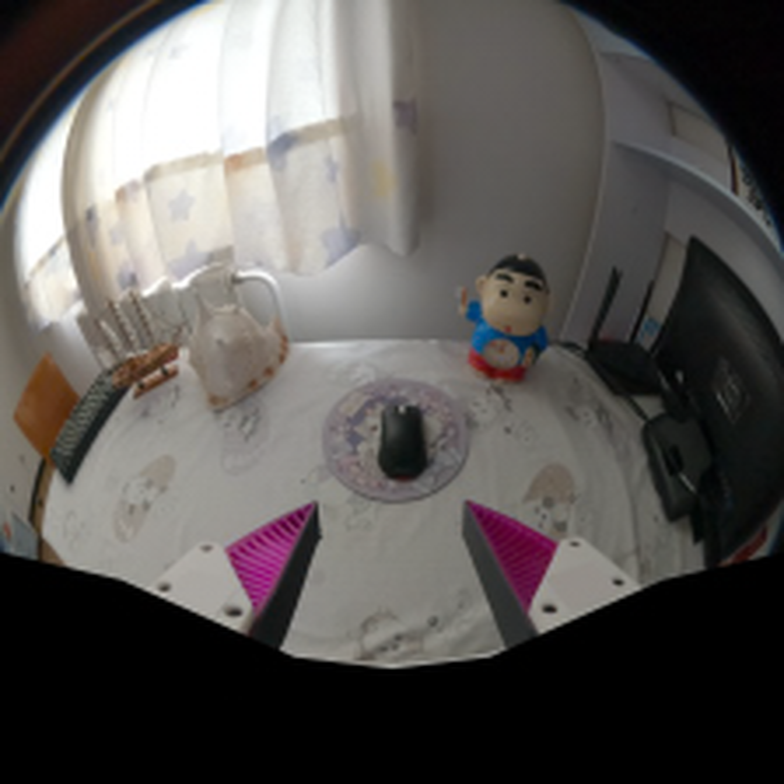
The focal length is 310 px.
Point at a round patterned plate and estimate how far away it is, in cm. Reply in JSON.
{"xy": [351, 428], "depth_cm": 47.1}
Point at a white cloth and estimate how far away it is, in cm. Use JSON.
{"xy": [554, 449], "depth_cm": 44.3}
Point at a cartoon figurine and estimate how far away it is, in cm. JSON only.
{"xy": [509, 337], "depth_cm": 47.0}
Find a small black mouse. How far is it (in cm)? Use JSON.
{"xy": [400, 453], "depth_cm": 41.7}
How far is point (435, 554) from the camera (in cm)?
34.2
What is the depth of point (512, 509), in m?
0.380
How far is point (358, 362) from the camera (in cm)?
57.8
